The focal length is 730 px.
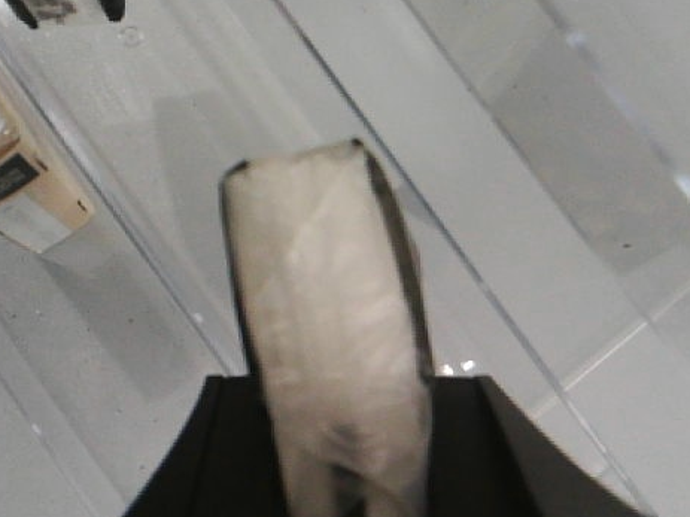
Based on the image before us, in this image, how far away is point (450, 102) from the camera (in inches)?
10.65

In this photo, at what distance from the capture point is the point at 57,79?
24.4 cm

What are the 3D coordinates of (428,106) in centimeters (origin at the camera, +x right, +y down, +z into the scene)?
(3.1, -5.6, 26.9)

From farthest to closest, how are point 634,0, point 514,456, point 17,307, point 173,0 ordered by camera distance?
1. point 634,0
2. point 173,0
3. point 17,307
4. point 514,456

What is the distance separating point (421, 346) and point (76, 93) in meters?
0.187

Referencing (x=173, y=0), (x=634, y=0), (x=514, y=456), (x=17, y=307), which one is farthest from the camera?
(x=634, y=0)

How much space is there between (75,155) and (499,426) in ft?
0.631

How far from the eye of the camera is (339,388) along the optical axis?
9.7 cm

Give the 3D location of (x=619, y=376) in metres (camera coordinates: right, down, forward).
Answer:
(0.098, 0.042, 0.265)

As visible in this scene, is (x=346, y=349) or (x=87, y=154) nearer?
(x=346, y=349)

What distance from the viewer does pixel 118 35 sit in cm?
25.0

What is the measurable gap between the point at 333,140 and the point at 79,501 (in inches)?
5.67

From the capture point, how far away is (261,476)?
0.083 meters

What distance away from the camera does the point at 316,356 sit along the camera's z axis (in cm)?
9.7

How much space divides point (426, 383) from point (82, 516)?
172 mm

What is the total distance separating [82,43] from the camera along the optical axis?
247mm

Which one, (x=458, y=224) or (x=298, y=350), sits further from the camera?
(x=458, y=224)

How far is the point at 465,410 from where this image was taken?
0.319 ft

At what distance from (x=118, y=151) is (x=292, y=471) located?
17.8cm

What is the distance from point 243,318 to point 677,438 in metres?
0.220

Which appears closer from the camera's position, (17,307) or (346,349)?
(346,349)

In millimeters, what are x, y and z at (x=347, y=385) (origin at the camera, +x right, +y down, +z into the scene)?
(0, 17, 97)

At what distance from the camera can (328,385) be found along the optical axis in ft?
0.317
